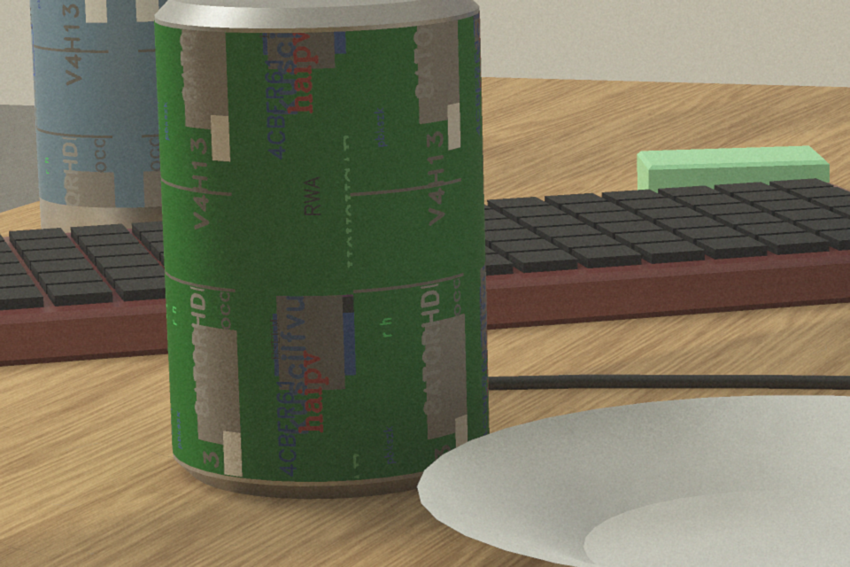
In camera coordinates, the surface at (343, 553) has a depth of 658mm.
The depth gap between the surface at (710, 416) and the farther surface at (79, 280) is 174mm.
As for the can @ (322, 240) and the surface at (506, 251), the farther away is the surface at (506, 251).
